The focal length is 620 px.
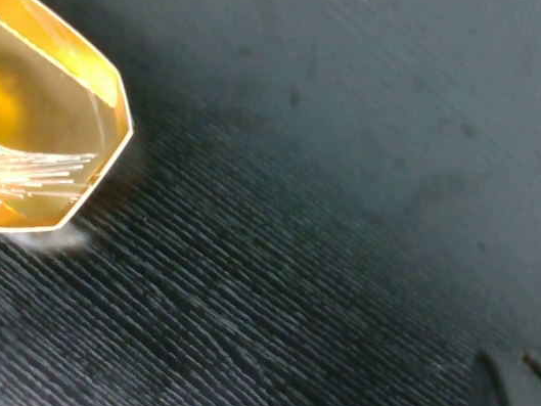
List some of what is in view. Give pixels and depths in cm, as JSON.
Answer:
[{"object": "shiny gold-coloured tray", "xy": [38, 123], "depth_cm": 34.2}]

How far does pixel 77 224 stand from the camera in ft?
1.106

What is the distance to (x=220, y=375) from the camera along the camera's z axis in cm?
10.0

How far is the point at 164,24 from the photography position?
14.23 inches

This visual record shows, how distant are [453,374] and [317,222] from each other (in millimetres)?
116

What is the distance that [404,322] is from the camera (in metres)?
0.351

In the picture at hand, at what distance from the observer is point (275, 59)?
1.204 ft

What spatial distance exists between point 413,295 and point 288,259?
75mm

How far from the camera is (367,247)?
14.00 inches

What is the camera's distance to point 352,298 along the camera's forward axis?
1.147 feet

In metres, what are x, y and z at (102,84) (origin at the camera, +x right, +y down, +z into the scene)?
(-0.092, -0.065, 0.344)

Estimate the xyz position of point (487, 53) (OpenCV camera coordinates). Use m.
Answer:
(0.132, -0.091, 0.385)

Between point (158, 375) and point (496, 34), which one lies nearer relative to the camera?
point (158, 375)

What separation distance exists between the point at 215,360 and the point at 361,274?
9.5cm

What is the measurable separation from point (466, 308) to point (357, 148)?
112 mm

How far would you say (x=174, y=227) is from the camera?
0.343 m
